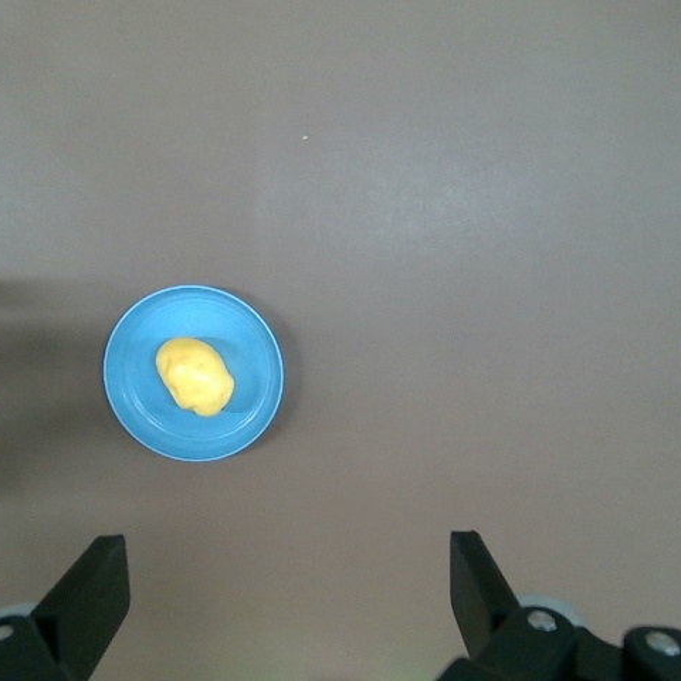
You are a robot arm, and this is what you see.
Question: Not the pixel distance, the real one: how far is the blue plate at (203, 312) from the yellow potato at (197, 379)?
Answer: 3 in

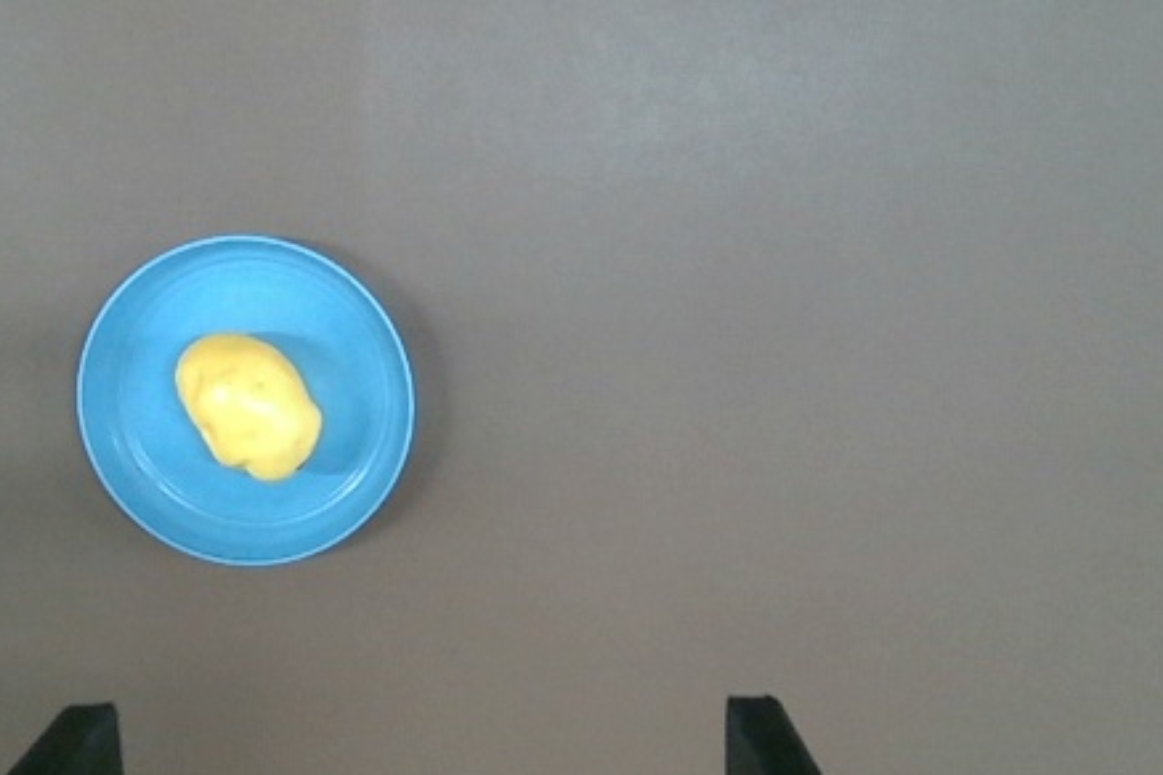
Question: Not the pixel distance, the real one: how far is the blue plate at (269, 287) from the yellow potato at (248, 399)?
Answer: 3 in

